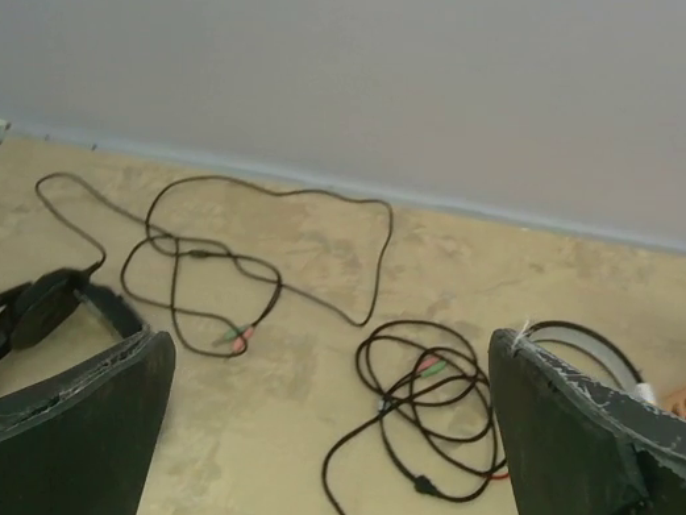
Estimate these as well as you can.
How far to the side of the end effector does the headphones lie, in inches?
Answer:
left 10.8
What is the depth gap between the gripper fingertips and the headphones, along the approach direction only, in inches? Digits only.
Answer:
8.7
